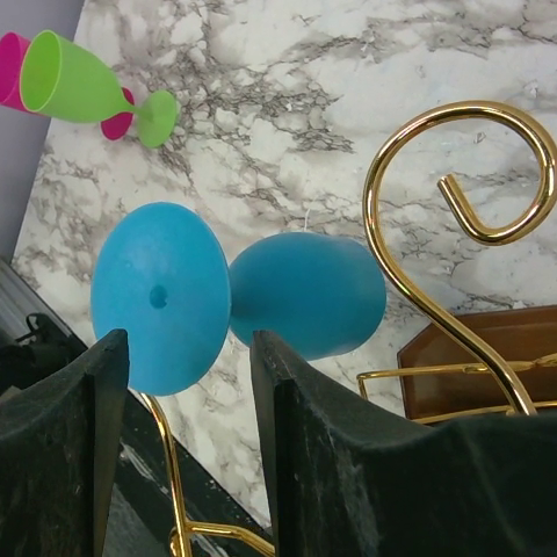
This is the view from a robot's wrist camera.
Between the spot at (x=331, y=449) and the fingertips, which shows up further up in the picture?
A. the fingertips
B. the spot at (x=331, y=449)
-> A
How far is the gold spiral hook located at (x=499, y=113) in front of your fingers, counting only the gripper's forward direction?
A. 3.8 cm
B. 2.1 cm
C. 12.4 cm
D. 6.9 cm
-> B
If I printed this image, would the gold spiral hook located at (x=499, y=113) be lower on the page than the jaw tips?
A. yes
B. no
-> B
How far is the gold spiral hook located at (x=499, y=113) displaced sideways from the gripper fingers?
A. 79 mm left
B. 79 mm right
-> B
